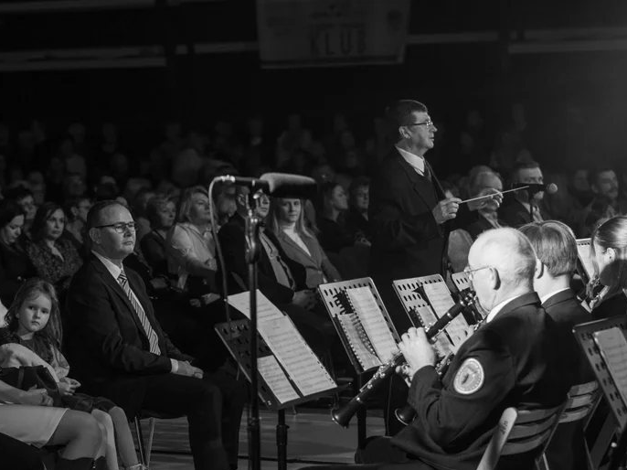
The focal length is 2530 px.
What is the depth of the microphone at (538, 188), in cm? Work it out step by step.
Opposite edges: (522, 188), (557, 189)
True size parallel to the image plane ≈ 18.4 cm
Size in pixels = √((557 - 522)² + (189 - 188)²) = 35 px
Depth = focal length × true size / size in pixels = 2530 × 18.4 / 35 = 1330.1 cm
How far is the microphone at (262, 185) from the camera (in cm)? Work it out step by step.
Opposite edges: (211, 182), (317, 187)
True size parallel to the image plane ≈ 27.3 cm
Size in pixels = √((317 - 211)² + (187 - 182)²) = 106 px
Depth = focal length × true size / size in pixels = 2530 × 27.3 / 106 = 651.6 cm
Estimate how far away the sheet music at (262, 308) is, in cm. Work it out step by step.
Opposite edges: (227, 296), (284, 315)
True size parallel to the image plane ≈ 20.0 cm
Size in pixels = √((284 - 227)² + (315 - 296)²) = 60 px
Depth = focal length × true size / size in pixels = 2530 × 20.0 / 60 = 843.3 cm
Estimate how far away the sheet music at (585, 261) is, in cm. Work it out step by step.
Opposite edges: (583, 239), (589, 278)
True size parallel to the image plane ≈ 19.1 cm
Size in pixels = √((589 - 583)² + (278 - 239)²) = 39 px
Depth = focal length × true size / size in pixels = 2530 × 19.1 / 39 = 1239.1 cm
